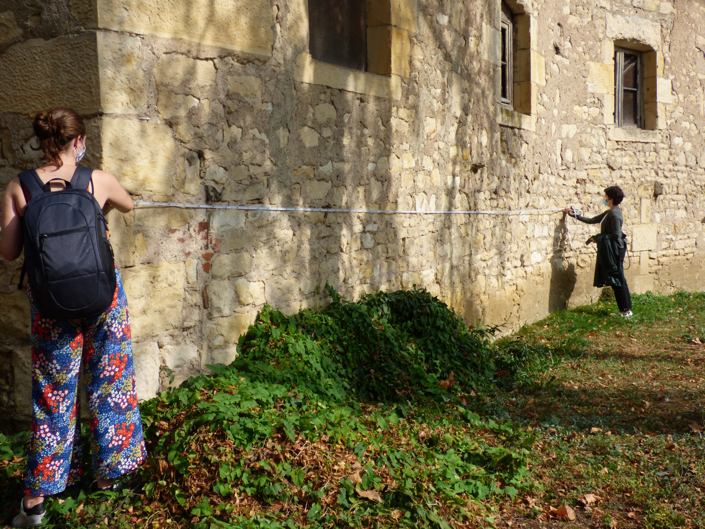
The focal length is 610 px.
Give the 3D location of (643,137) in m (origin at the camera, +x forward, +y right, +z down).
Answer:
(8.79, 4.21, -1.83)

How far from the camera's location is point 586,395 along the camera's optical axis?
472 cm

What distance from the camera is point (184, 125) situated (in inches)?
133

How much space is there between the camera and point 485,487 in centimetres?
313

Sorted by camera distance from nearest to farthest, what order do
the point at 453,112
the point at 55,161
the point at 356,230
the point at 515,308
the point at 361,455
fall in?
the point at 55,161, the point at 361,455, the point at 356,230, the point at 453,112, the point at 515,308

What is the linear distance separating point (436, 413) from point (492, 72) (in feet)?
13.0

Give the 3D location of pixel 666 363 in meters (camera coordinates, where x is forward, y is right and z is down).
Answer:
(5.64, 2.91, 0.91)

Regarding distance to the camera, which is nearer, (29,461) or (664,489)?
(29,461)

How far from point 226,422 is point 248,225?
1336 mm

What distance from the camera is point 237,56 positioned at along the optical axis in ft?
11.9

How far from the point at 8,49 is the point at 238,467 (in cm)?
248

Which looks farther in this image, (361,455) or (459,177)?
(459,177)

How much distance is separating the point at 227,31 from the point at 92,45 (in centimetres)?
84

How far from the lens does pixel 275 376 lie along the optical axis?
3.58 m

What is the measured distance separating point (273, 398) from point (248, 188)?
1.30m

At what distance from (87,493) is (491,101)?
533cm

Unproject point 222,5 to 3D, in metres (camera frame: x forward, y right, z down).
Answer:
(3.52, -0.75, -1.50)

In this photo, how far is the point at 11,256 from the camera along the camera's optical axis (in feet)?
8.46

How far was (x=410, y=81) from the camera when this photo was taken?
5148mm

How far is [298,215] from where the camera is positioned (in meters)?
4.14

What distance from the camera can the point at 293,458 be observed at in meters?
2.91

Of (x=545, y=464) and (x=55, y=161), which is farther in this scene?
(x=545, y=464)

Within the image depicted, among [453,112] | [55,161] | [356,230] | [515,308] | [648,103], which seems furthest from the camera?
[648,103]
